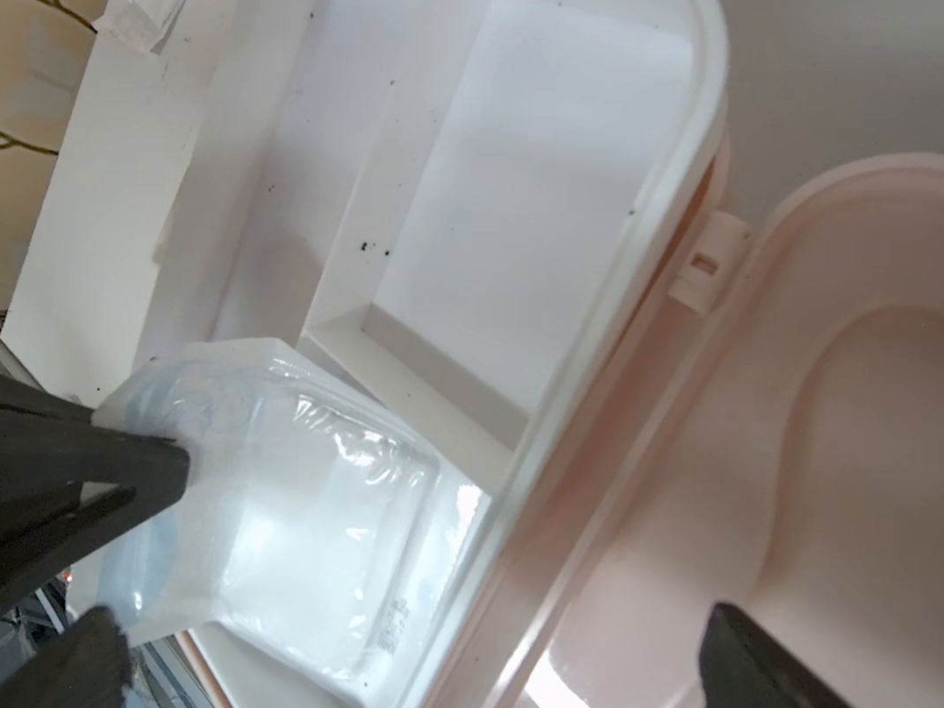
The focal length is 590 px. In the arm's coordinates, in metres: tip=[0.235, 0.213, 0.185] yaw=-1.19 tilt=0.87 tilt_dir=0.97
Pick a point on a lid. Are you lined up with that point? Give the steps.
Lid: at (917, 454)
Where the gripper would land if lowered vertically: (544, 578)
Error right in the image ≈ 0.078 m
Error up in the image ≈ 0.028 m
Image right, in the arm's axes = (cos(yaw), sin(yaw)) = (cos(-1.19), sin(-1.19)) = (0.372, -0.928)
Image up, in the arm's axes = (-sin(yaw), cos(yaw)) = (0.928, 0.372)
Move = error right × image right + error up × image up = 0.078 × (0.372, -0.928) + 0.028 × (0.928, 0.372) = (0.055, -0.062) m
Target = tip + move = (0.235, 0.213) + (0.055, -0.062) = (0.290, 0.151) m
Length of the move = √(0.055² + (-0.062)²) = 0.083 m
Lined up (within 0.02 m)? 0.083 ≥ 0.02, so no
